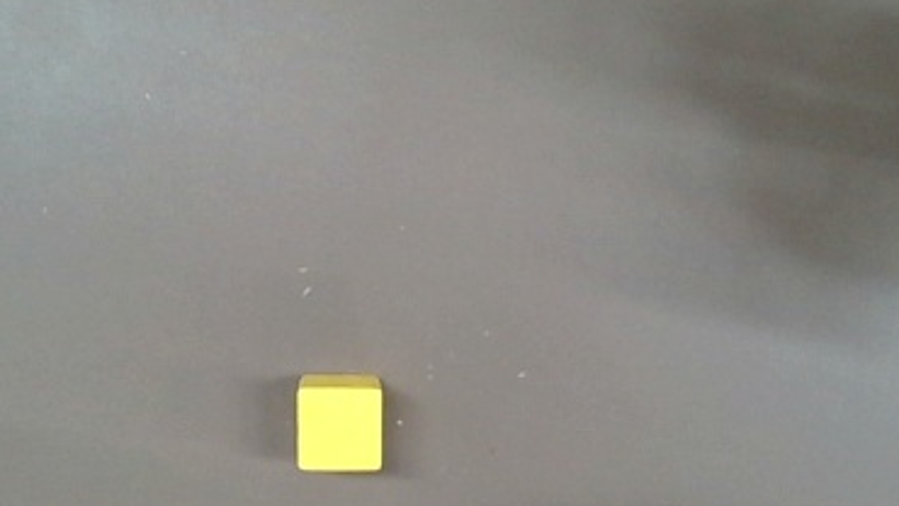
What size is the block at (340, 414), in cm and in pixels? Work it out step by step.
Actual size ≈ 5.6 cm
Endpoints: (340, 375), (340, 470)
Apparent size = 470 − 375 = 95 px
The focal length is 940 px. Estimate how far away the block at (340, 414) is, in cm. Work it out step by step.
Depth = focal length × actual size / apparent size = 940 × 5.6 / 95 = 55.4 cm
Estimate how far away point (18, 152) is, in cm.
58.5
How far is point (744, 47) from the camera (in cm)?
59.3
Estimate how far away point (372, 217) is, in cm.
59.5
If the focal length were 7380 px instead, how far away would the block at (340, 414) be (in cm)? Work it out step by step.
Depth = focal length × actual size / apparent size = 7380 × 5.6 / 95 = 435.0 cm
